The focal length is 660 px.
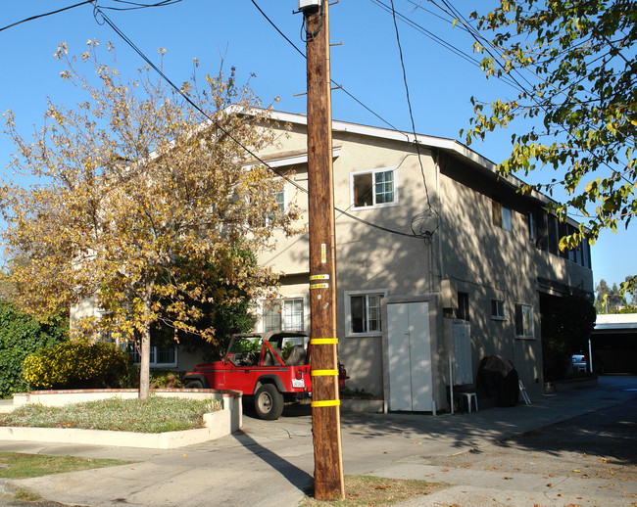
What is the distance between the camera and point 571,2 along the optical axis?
30.7ft

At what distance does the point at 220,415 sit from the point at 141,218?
4101 millimetres

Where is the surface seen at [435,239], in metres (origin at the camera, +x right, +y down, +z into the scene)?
(2.89, -0.35, 16.25)

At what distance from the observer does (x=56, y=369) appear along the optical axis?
18.3 m

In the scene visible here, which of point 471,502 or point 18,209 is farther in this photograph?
point 18,209

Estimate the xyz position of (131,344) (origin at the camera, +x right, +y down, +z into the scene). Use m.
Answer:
(-5.67, 2.75, 20.00)

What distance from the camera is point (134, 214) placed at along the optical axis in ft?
42.0

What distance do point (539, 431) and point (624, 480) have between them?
191 inches

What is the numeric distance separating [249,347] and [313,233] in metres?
10.8

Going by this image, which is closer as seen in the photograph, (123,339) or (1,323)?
(123,339)

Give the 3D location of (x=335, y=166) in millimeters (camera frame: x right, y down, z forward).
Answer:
(467, -2360, 17922)

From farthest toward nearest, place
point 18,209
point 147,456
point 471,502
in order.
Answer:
point 18,209 > point 147,456 > point 471,502

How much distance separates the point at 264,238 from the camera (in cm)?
1769

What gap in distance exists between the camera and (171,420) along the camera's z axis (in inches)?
474

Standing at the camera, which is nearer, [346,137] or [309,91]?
[309,91]

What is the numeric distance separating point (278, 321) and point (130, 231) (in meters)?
6.62

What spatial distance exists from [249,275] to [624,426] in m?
8.49

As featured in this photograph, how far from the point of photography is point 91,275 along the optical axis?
1272cm

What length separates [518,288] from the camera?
21719 mm

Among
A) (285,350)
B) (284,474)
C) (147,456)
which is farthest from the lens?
(285,350)

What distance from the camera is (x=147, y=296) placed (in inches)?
533

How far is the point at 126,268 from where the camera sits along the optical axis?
40.6 ft

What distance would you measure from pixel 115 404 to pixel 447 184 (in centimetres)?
982
